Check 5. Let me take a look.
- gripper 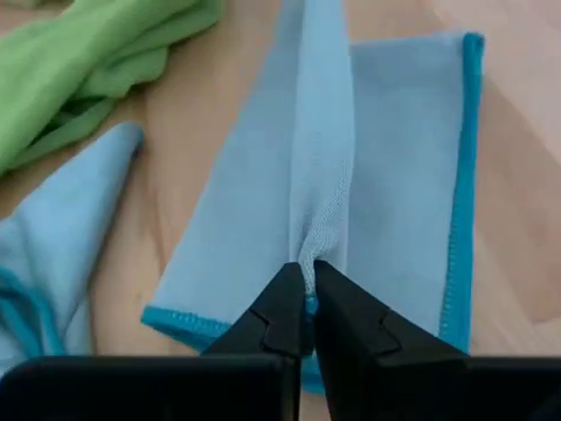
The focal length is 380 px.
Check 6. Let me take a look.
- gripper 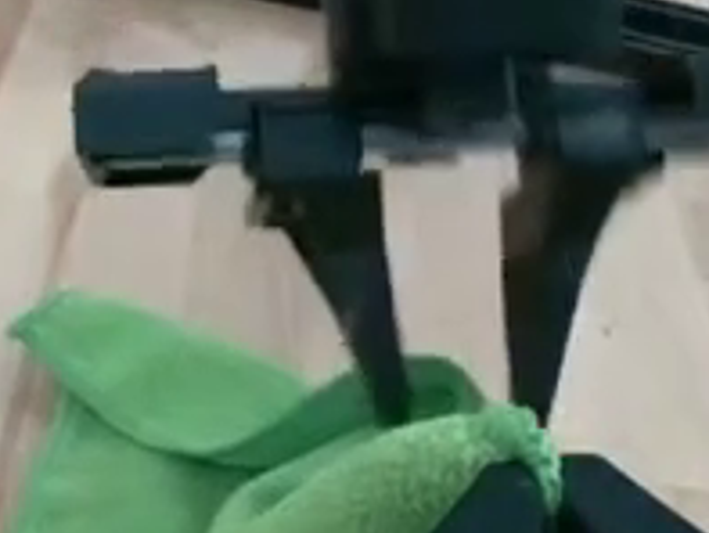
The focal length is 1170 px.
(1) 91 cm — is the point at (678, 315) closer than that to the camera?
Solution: yes
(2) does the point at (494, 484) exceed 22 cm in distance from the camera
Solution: no
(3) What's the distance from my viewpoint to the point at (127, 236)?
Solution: 47.2 cm from the camera.
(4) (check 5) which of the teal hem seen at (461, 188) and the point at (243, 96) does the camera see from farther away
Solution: It would be the point at (243, 96).
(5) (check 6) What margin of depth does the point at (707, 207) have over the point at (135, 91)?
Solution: Around 32.4 cm deeper.
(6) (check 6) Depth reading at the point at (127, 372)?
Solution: About 40.2 cm from the camera.
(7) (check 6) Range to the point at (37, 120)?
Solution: Approximately 51.5 cm.
